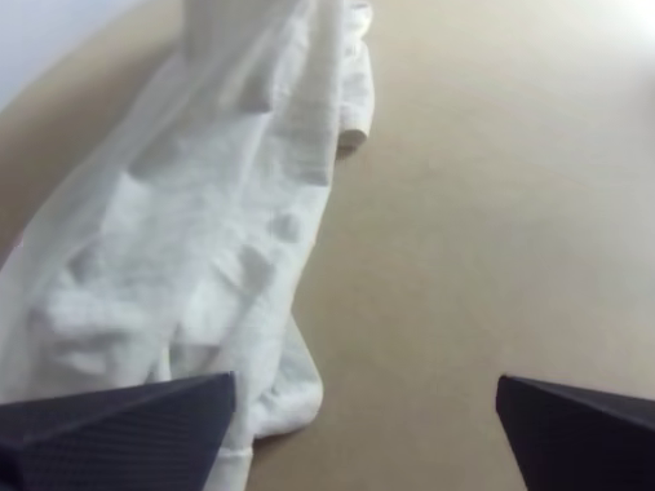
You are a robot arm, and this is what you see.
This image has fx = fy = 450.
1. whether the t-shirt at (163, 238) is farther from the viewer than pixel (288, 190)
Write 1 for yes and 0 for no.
0
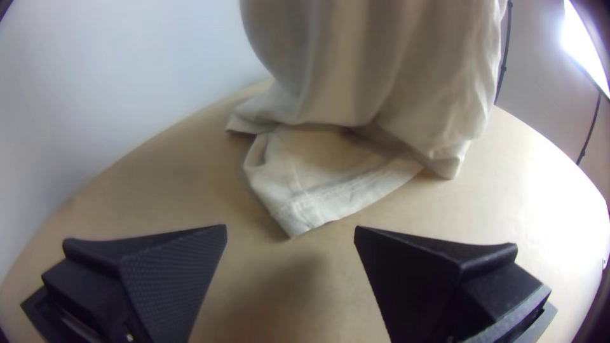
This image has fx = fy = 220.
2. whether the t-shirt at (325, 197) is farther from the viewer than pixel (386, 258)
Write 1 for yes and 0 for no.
1
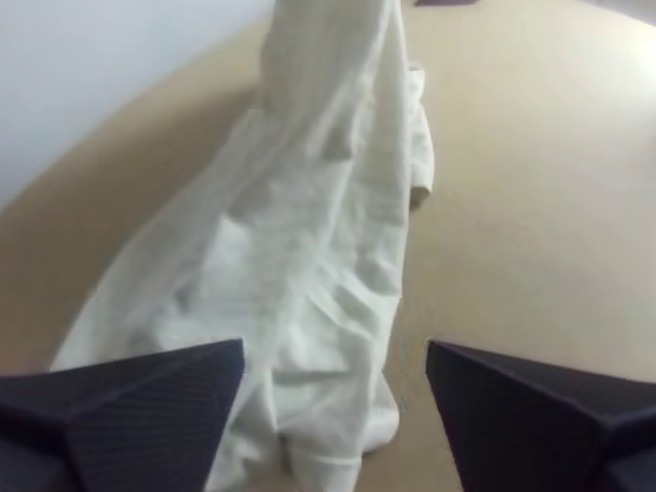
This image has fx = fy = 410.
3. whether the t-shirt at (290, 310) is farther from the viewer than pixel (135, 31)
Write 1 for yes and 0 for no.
0
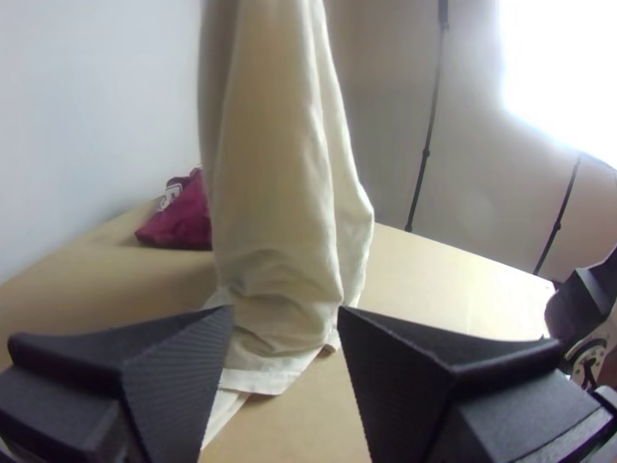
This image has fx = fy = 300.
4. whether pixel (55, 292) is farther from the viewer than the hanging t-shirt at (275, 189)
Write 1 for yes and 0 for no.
1
